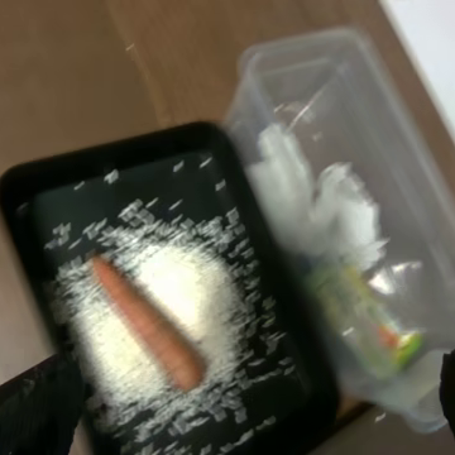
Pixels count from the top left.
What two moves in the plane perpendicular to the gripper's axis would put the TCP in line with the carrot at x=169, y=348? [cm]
6.6 cm left / 14.4 cm down
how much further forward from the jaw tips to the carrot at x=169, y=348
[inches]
approx. 6.5 in
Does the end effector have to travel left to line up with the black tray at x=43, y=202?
yes
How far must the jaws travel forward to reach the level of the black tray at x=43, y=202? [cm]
approx. 22.7 cm
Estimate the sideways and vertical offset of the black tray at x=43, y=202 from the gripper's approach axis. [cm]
16.9 cm left / 5.2 cm down
